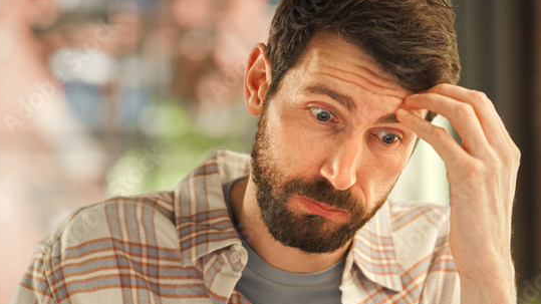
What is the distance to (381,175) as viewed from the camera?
4.04 feet

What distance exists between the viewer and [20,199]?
329cm

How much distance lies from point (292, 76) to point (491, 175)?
0.31 m

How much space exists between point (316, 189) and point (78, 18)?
2.35m

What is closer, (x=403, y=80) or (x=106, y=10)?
(x=403, y=80)

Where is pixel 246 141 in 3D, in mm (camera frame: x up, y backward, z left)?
(38, -3354, 91)

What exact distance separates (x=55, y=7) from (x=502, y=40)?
1667mm

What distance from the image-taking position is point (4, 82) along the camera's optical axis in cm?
333

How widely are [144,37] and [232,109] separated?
0.44m

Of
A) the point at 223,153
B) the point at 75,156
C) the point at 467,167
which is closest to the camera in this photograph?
the point at 467,167

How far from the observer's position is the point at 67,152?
333 centimetres

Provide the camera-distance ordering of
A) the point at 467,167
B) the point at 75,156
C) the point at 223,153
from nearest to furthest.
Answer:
1. the point at 467,167
2. the point at 223,153
3. the point at 75,156

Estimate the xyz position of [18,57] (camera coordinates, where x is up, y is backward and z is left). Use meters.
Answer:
(0.35, -3.34, 0.94)

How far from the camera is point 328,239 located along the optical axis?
4.04ft

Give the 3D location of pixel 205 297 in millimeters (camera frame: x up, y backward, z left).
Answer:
(-206, -1237, 92)

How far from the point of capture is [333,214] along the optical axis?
1.22 m

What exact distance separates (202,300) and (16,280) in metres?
2.22

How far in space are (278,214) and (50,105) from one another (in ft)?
7.45

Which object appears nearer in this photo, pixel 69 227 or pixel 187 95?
pixel 69 227

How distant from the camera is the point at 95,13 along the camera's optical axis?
11.1ft

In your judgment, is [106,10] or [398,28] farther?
[106,10]

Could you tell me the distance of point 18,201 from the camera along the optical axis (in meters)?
3.29

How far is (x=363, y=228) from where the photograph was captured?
1.37 m
